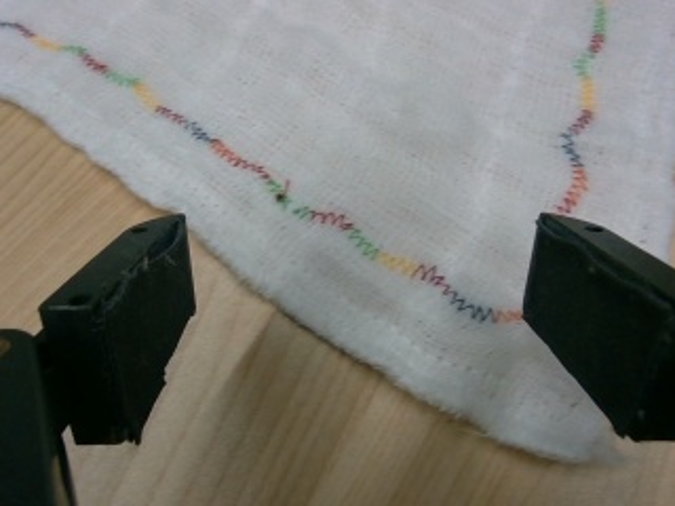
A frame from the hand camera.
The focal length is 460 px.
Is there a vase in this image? No.
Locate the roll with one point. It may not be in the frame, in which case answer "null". null
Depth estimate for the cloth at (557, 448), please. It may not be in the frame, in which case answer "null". It's roughly 10.6 cm from the lens.
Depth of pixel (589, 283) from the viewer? It's roughly 8.1 cm from the lens.
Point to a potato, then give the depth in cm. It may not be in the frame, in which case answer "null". null
